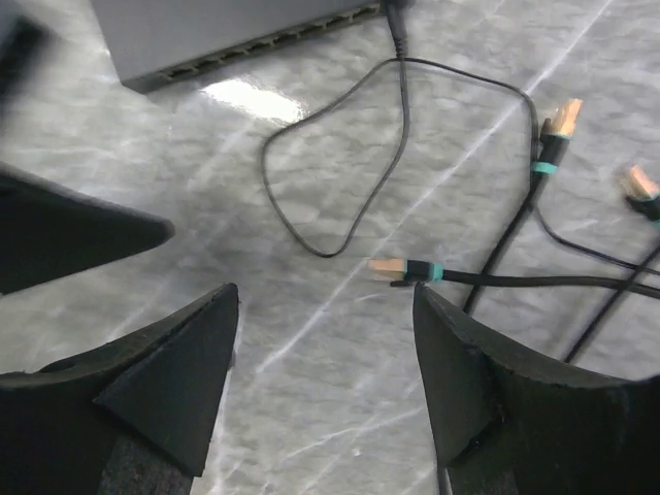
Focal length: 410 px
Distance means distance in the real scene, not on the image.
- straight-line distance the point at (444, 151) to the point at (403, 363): 131mm
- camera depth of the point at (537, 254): 243mm
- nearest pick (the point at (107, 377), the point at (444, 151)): the point at (107, 377)
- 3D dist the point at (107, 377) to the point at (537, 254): 237mm
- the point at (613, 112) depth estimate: 231mm
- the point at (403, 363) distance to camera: 253mm
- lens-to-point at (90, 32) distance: 224mm
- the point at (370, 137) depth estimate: 233mm
